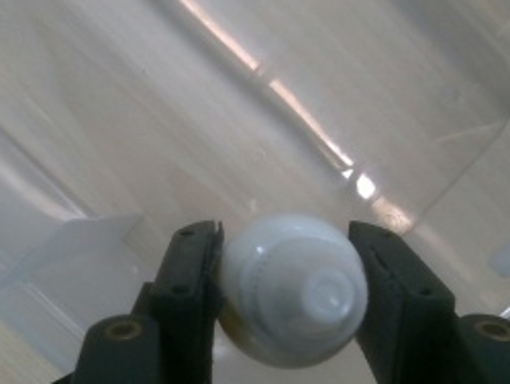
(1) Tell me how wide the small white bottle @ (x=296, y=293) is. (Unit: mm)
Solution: 28 millimetres.
